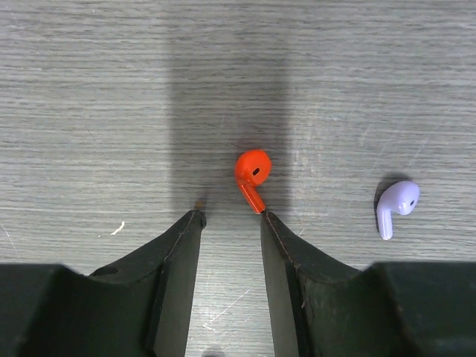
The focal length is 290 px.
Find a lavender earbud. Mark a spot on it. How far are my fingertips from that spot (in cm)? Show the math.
Where the fingertips would meet: pixel (229, 216), depth ≈ 14.9 cm
Lavender earbud: pixel (397, 202), depth ≈ 13.3 cm
Ahead = object depth - fingertip depth = 13.3 - 14.9 = -1.6 cm
Right of the fingertips ≈ 7.7 cm
Down from the fingertips ≈ -0.8 cm
Distance = √(ahead² + right² + down²) = √((-1.6)² + 7.7² + (-0.8)²) = 7.9 cm
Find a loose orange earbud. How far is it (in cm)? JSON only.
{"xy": [251, 175], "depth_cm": 13.3}
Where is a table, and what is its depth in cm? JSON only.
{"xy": [89, 89], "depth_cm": 12.4}
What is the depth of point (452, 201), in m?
0.142
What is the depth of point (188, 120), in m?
0.129
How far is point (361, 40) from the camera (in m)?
0.113
